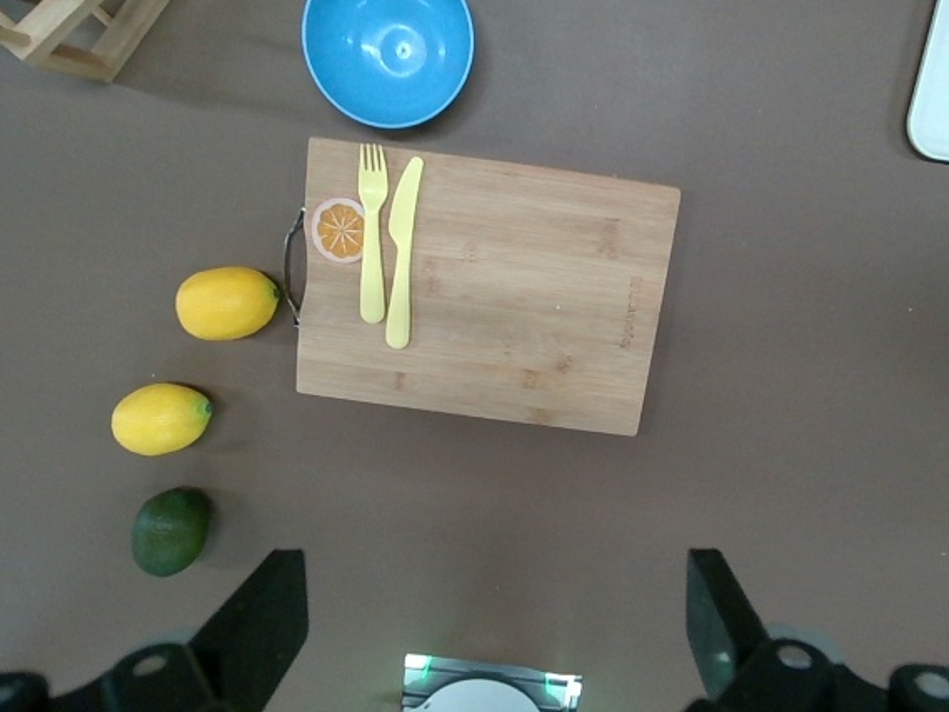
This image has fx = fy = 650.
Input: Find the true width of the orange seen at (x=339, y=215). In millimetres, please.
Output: About 47 mm.
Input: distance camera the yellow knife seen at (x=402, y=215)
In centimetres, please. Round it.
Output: Estimated at 57 cm.
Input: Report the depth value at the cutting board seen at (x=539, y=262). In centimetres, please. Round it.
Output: Depth: 59 cm.
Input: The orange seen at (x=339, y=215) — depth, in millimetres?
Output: Estimated at 574 mm.
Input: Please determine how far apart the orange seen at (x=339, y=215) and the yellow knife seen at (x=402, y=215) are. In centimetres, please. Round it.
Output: Around 6 cm, point to point.
